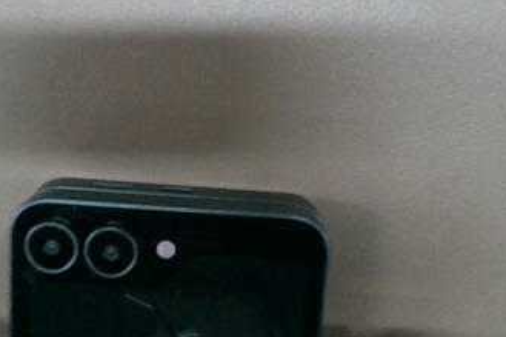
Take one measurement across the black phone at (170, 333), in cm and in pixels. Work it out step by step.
Real size ≈ 7.1 cm
Endpoints: (9, 333), (320, 333)
Apparent size = 320 - 9 = 311 px
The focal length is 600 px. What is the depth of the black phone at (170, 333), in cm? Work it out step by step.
Depth = focal length × real size / apparent size = 600 × 7.1 / 311 = 13.7 cm
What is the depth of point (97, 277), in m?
0.133
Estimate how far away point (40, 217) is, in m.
0.131
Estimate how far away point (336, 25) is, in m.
0.133
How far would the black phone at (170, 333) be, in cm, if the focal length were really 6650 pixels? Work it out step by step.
Depth = focal length × real size / apparent size = 6650 × 7.1 / 311 = 151.8 cm
